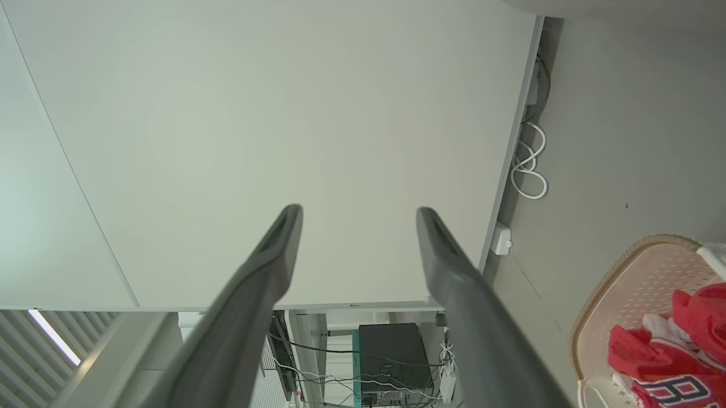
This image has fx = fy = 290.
The distance between the lens and the spot at 646,94 is forty-five centimetres.
The depth of the spot at 117,213 exceeds that of the basket at pixel 611,272 by forty-two centimetres.
The distance from the spot at 117,213 to the basket at pixel 611,272 is one hundred nine centimetres.
The spot at 229,336 and the spot at 122,296 differ in depth, and the closer of them is the spot at 229,336.
